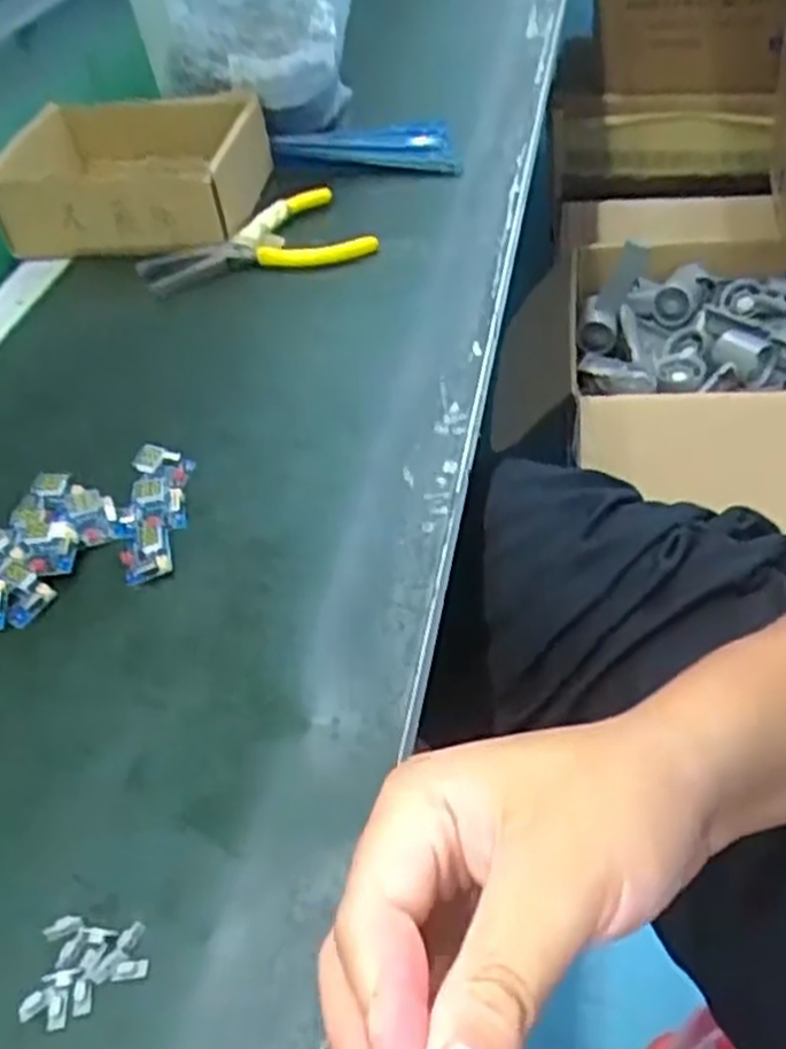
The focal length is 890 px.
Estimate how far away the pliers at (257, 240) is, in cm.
59.3
